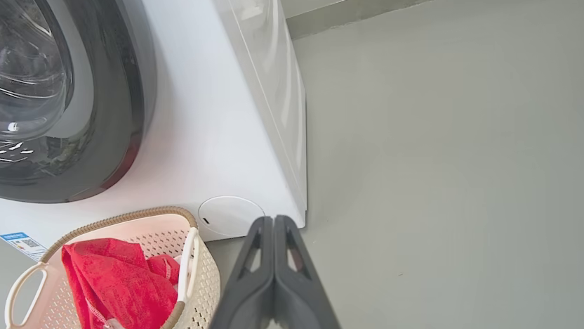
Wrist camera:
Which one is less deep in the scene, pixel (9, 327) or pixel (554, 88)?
pixel (9, 327)
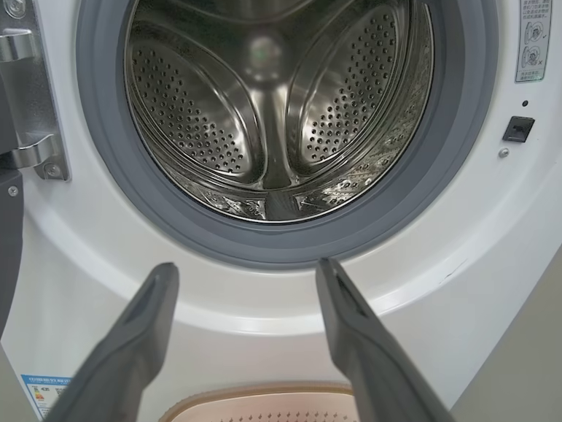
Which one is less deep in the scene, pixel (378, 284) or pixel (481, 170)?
pixel (481, 170)
